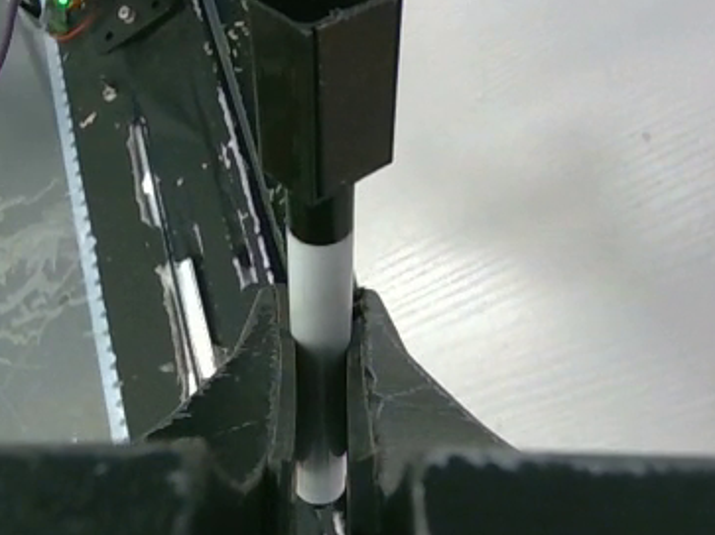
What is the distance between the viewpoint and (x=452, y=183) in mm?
369

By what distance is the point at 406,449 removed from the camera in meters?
0.076

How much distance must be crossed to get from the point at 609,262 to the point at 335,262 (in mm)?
250

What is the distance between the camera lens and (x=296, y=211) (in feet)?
0.324

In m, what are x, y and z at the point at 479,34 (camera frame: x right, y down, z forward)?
(0.060, -0.115, 0.374)

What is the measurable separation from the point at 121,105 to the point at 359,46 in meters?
0.426

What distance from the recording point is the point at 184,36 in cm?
46.1

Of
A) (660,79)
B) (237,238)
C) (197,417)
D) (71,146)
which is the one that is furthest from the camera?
(71,146)

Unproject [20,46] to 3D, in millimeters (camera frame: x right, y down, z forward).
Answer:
(-242, -159, 535)

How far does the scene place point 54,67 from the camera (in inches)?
20.13

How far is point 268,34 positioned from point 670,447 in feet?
0.913

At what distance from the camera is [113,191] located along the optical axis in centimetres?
46.6

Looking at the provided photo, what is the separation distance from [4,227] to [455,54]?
324mm

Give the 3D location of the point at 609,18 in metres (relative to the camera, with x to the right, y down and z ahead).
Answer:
(0.115, -0.113, 0.345)

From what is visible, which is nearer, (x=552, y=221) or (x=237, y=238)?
(x=552, y=221)

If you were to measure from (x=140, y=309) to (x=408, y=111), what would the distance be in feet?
0.624

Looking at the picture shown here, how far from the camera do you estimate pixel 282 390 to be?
0.095 metres

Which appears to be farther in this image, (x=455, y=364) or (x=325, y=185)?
(x=455, y=364)

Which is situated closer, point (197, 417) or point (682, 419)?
point (197, 417)

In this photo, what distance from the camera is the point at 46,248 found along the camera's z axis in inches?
19.11

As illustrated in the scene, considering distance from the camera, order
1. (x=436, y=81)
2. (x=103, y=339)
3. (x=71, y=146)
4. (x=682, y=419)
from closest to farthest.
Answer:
(x=682, y=419) < (x=436, y=81) < (x=103, y=339) < (x=71, y=146)

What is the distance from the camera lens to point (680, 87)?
326 mm

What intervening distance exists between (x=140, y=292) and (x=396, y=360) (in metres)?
0.360
